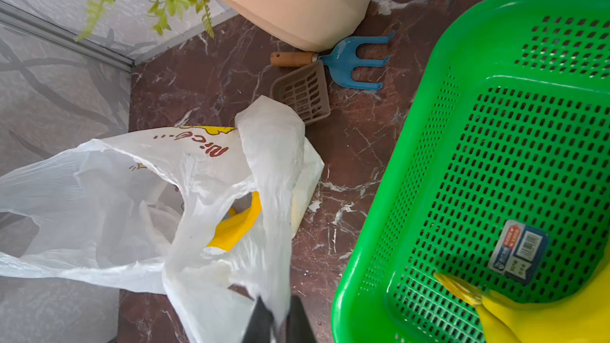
### Is the target, the green basket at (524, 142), left or right of where the fingers are? Return JSON.
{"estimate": "right"}

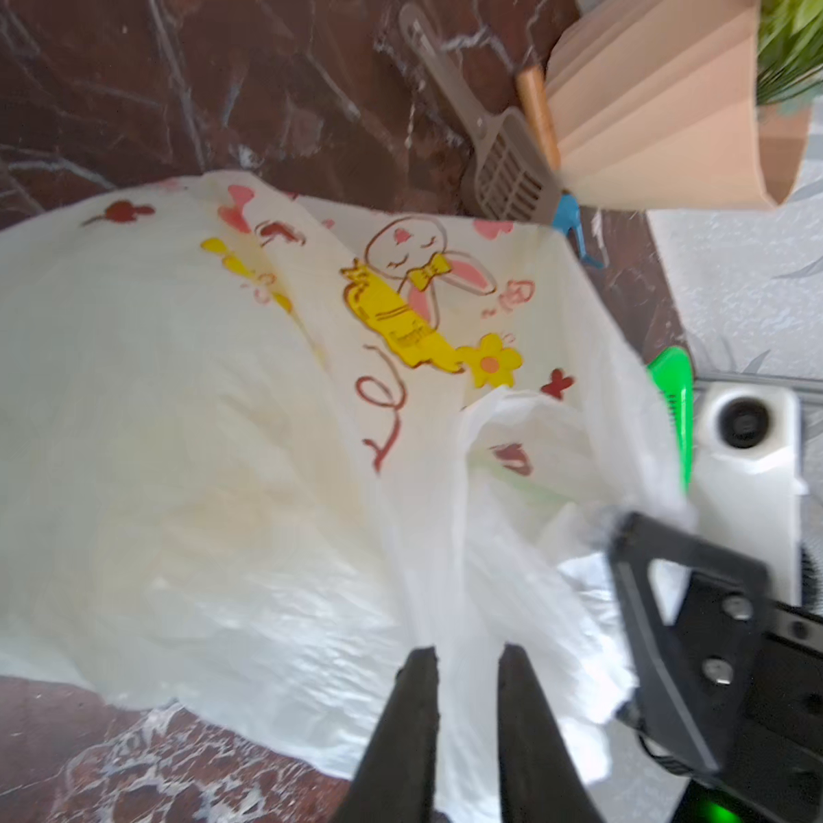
### Is the target, the brown scoop, left or right of where the fingers are? Return JSON.
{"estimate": "right"}

